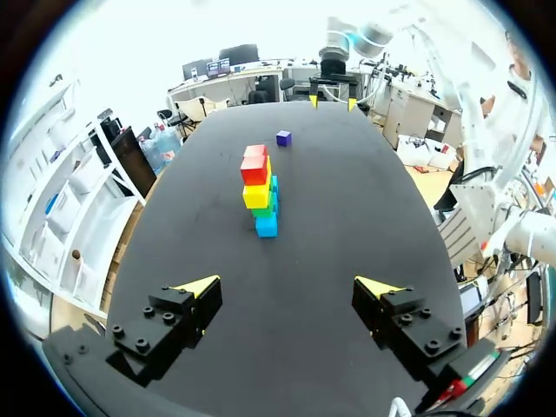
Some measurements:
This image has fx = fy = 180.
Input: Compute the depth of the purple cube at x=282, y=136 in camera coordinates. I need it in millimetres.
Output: 454 mm
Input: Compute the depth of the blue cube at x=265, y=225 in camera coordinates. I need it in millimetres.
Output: 283 mm
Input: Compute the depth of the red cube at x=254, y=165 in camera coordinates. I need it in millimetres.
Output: 234 mm
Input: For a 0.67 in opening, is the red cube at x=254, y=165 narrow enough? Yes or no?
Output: no
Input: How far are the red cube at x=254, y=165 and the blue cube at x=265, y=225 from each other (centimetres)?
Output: 9.6 cm
